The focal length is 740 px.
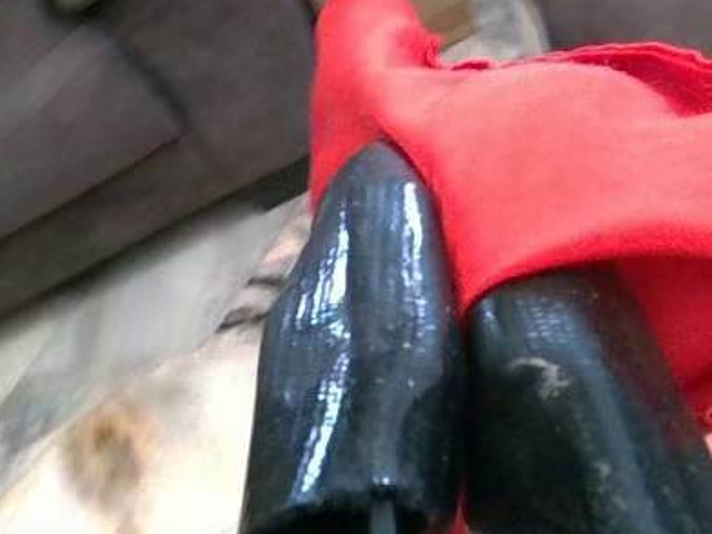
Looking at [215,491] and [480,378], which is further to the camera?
[215,491]

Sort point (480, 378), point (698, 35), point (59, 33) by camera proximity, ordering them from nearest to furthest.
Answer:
point (480, 378) < point (698, 35) < point (59, 33)

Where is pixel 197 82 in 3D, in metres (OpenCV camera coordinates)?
(-0.193, -0.224, 0.876)

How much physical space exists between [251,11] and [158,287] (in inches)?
16.84

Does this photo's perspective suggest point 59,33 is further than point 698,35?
Yes

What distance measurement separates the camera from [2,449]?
998 mm

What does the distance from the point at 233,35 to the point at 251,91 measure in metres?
0.079

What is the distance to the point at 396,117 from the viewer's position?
7.7 centimetres

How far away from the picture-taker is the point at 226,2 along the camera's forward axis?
2.704ft

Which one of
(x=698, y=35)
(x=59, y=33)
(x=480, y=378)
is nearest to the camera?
(x=480, y=378)

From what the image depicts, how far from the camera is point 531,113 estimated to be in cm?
6.8

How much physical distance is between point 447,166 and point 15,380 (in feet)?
3.676

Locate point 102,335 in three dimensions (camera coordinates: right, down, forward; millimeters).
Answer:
(-355, 93, 1049)

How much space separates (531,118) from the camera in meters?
0.068

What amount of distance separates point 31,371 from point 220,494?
0.386 metres

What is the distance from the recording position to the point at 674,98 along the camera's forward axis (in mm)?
79

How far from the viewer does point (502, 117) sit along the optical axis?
0.225 ft

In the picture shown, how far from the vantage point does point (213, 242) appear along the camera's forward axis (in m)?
1.074

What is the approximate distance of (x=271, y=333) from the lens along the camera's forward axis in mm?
61

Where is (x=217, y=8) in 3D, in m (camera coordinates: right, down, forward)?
(-0.160, -0.299, 0.824)

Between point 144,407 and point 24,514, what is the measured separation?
185 mm
